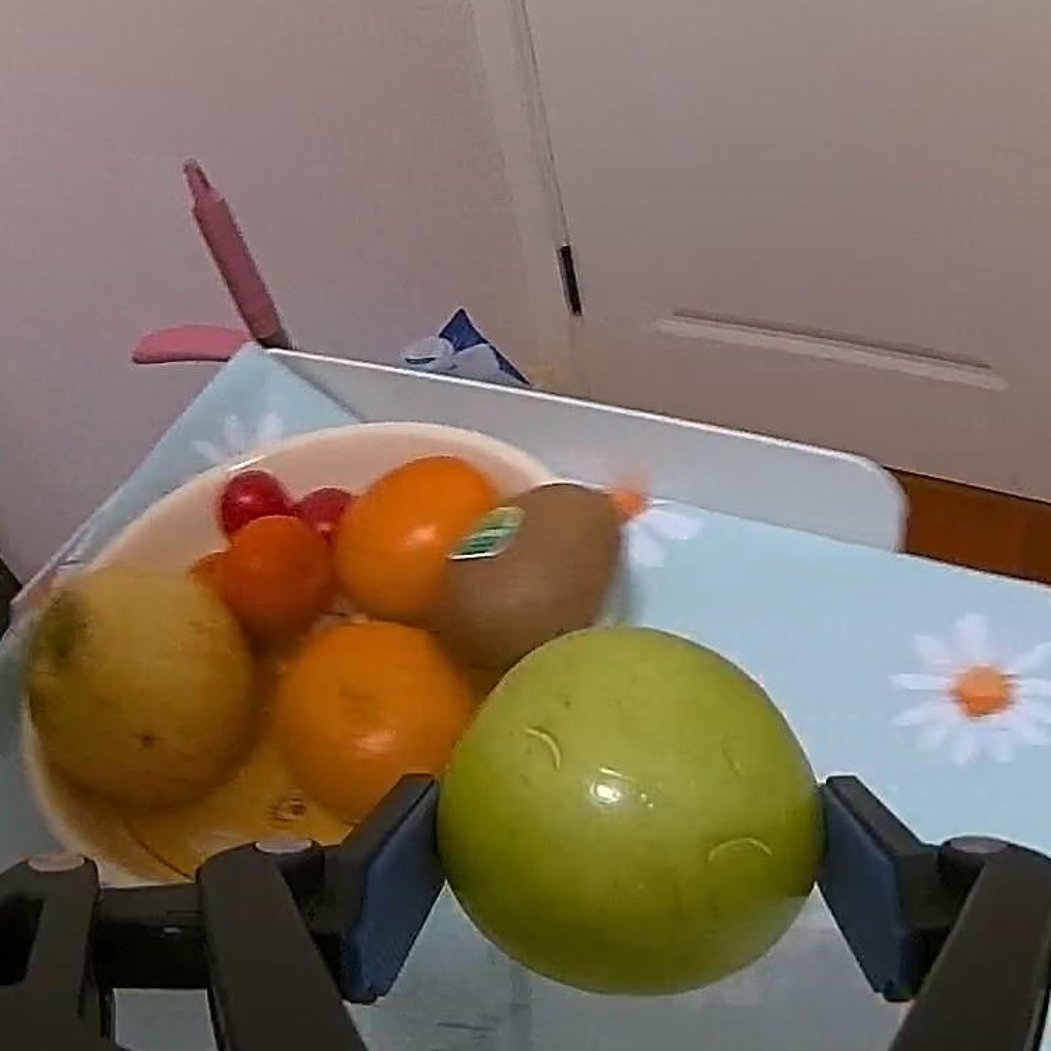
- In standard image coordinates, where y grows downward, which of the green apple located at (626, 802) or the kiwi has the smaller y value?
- The kiwi
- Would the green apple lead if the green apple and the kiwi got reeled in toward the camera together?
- Yes
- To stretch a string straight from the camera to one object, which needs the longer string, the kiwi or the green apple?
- The kiwi
